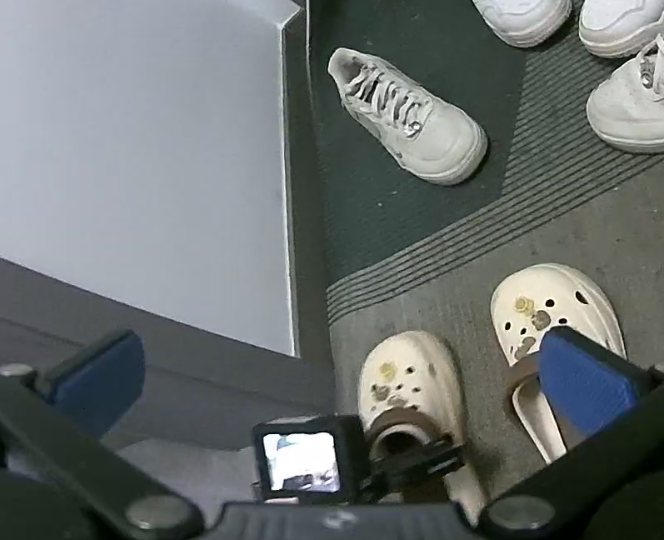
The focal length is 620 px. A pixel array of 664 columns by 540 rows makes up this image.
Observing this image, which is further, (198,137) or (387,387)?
(198,137)

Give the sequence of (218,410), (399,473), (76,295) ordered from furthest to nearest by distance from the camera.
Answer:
(218,410)
(76,295)
(399,473)

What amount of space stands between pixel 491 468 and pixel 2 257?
523mm

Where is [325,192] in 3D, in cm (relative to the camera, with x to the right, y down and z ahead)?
(-1.0, -11.6, 93.5)

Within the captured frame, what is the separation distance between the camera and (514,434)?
1.936 ft

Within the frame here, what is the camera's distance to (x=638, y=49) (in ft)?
1.893

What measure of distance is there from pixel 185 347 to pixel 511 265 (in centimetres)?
36.1

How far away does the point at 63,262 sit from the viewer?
0.593 metres

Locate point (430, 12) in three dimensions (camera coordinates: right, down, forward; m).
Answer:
(0.151, -0.389, 0.881)

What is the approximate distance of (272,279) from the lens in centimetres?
81.2

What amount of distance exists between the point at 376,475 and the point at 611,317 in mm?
251

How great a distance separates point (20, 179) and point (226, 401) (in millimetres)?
337

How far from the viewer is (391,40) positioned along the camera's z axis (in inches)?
36.60

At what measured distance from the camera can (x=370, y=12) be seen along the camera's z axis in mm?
993

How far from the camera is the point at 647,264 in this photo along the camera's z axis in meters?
0.536

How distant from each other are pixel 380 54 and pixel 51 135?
0.534m

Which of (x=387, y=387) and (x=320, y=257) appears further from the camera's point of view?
(x=320, y=257)

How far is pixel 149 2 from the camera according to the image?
0.860 metres

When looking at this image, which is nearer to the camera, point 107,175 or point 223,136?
point 107,175

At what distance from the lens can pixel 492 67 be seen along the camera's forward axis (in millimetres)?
760

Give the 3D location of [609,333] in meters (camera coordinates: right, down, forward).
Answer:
(0.244, 0.062, 0.510)

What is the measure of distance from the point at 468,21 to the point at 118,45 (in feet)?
1.622

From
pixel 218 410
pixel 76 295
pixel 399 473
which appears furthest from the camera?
pixel 218 410
